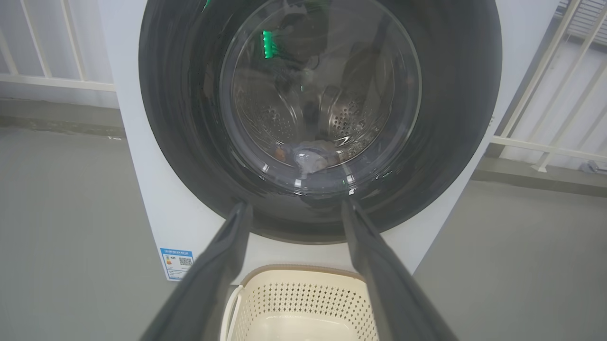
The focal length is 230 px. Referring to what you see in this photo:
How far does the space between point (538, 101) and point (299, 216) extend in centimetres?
138.4

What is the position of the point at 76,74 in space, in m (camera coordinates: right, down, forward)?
(-1.012, -0.477, 0.959)

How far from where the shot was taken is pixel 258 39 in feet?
1.071

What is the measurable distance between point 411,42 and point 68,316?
2.666ft

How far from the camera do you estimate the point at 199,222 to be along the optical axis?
0.491m

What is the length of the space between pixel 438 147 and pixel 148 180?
525 mm

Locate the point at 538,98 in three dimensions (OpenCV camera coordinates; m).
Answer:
(1.135, -0.402, 1.048)

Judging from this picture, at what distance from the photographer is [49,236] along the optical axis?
23.61 inches

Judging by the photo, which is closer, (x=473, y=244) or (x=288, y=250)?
(x=288, y=250)

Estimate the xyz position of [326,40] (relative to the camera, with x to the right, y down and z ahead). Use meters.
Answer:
(0.031, -0.201, 0.323)

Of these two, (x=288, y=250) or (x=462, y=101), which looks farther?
(x=288, y=250)

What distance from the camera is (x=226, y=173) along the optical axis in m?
0.402

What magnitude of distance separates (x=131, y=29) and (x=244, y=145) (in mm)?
228

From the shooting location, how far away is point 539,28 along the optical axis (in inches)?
11.45

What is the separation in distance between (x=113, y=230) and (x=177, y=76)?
0.590 metres

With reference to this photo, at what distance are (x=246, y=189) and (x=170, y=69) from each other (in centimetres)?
21.6

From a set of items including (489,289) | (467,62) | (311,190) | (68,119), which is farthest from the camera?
(68,119)

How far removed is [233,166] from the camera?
0.406 meters

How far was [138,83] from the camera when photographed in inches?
13.68

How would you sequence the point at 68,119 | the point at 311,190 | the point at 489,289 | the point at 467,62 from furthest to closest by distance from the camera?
the point at 68,119 → the point at 489,289 → the point at 311,190 → the point at 467,62

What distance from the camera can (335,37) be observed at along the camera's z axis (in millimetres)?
319

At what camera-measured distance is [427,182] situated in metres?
0.383
